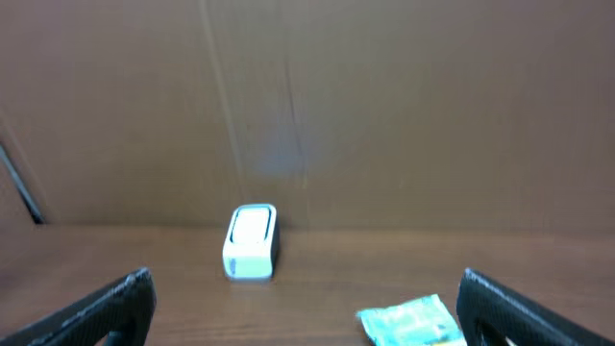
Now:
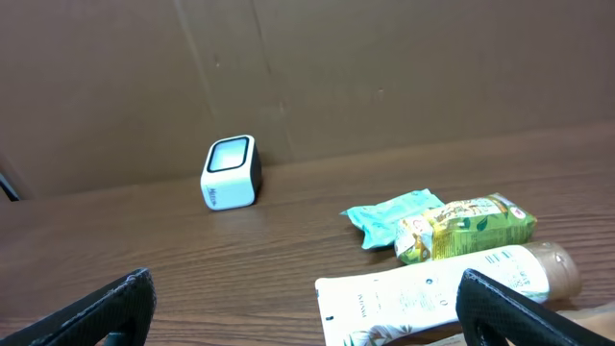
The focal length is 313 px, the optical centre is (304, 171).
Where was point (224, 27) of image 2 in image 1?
[259, 103]
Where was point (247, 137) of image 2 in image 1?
[270, 208]
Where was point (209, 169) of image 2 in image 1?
[232, 239]
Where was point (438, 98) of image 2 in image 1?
[455, 192]
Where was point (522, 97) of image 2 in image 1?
[535, 203]
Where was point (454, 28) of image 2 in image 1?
[476, 135]
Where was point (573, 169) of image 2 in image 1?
[579, 295]
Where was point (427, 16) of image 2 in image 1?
[452, 121]
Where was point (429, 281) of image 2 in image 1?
out of view
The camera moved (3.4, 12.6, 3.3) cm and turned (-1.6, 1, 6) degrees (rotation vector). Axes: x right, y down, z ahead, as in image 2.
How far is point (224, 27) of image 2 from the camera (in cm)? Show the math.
Same point in image 1: (259, 103)
Lens distortion: small
With the camera's turn undone = (259, 103) rotated by (1.6, -1, -6) degrees = (246, 99)
Parallax in y = 99 - 27 = 72 px
Pixels from centre = 99 - 171 = -72 px
Depth = (focal length * move down - pixels from centre * move ahead) / parallax = (313 * 12.6 - (-72) * 3.3) / 72 = (3943.8 - (-237.6)) / 72 = 4181.4 / 72 = 58.1 cm
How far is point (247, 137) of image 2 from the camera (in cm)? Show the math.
Same point in image 1: (270, 208)
Lens distortion: small
With the camera's turn undone = (270, 208) rotated by (1.6, -1, -6) degrees = (268, 203)
Parallax in y = 203 - 137 = 66 px
Pixels from centre = 203 - 171 = 32 px
Depth = (focal length * move down - pixels from centre * move ahead) / parallax = (313 * 12.6 - 32 * 3.3) / 66 = (3943.8 - 105.6) / 66 = 3838.2 / 66 = 58.2 cm
